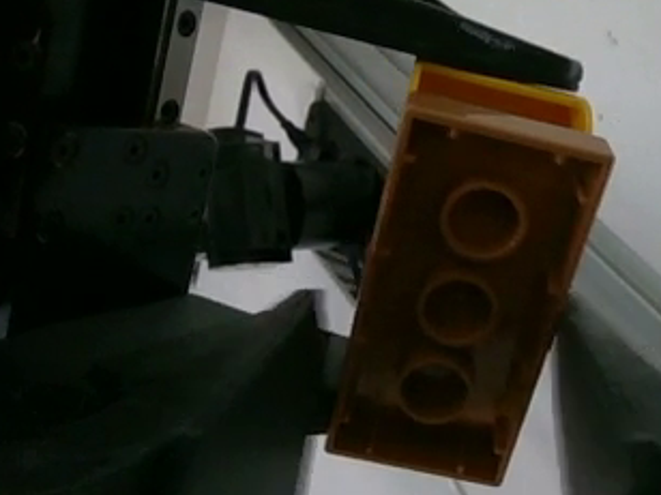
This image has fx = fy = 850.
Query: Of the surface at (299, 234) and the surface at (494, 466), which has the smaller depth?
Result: the surface at (494, 466)
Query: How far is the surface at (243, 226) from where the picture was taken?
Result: 0.522 m
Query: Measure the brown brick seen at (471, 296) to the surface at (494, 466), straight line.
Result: 0.033 m
